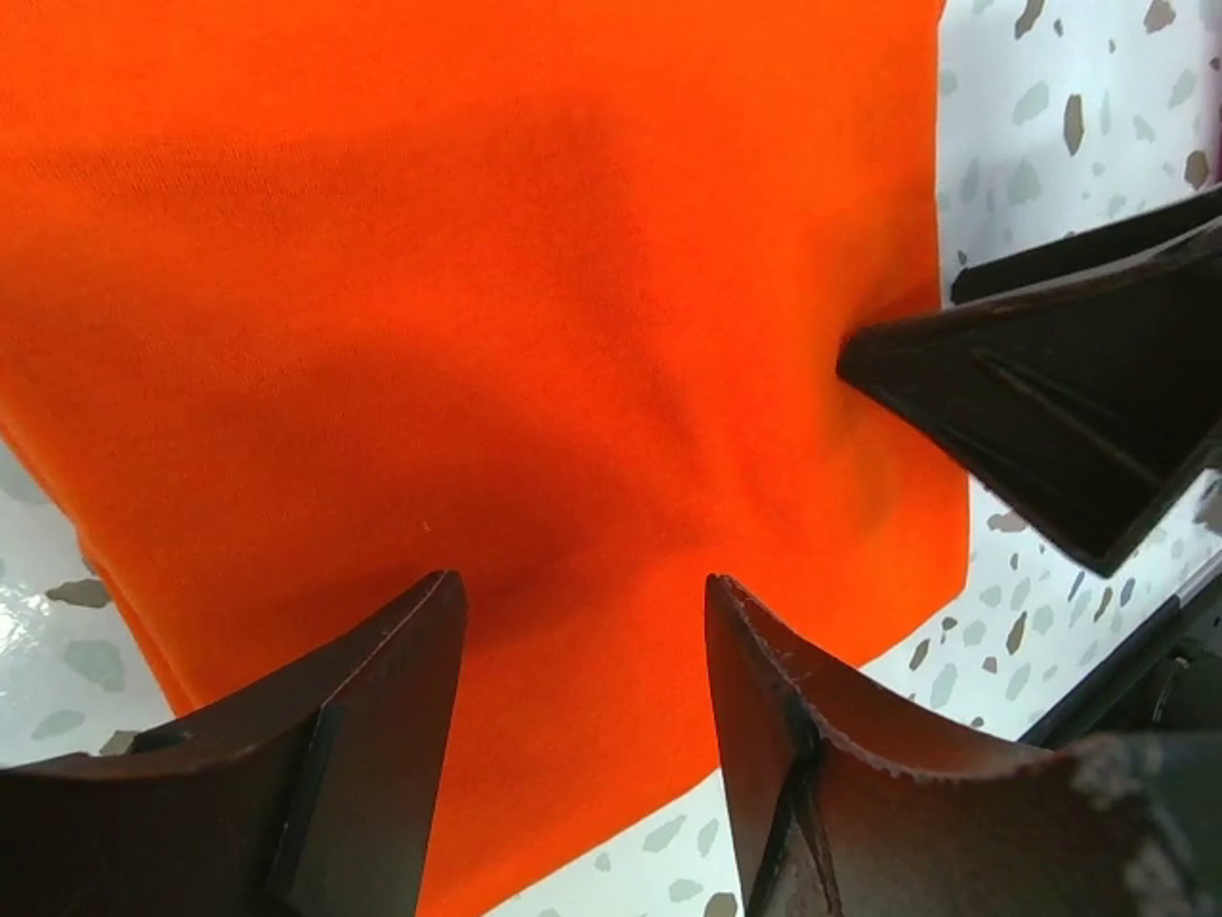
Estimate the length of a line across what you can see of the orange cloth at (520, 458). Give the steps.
Real size ~ 22.6 cm
Edge pixels: (25, 458), (942, 458)
Size in the image = 942 - 25 = 917 px
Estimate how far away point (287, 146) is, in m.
0.124
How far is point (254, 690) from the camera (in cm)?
8.7
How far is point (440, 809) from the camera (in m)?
0.165
